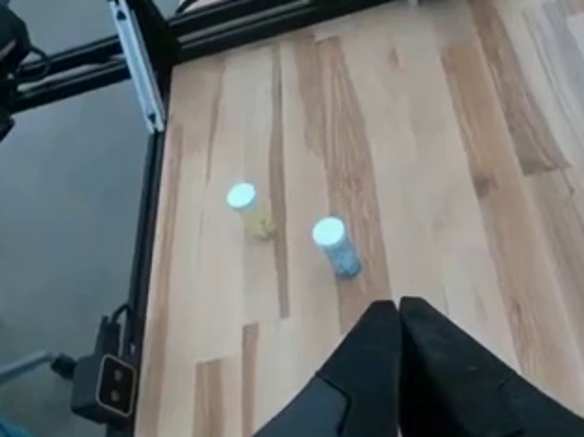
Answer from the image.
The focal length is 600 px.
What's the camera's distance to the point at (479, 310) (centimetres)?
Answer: Estimated at 47.4 cm.
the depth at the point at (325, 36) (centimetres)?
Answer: Roughly 73.3 cm.
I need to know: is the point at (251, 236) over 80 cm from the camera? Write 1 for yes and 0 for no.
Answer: 0
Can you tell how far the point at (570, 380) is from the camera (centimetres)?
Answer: 42.0 cm from the camera.
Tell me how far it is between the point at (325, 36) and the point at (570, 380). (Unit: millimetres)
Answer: My estimate is 487 mm.
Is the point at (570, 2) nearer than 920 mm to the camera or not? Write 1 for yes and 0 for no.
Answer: 1
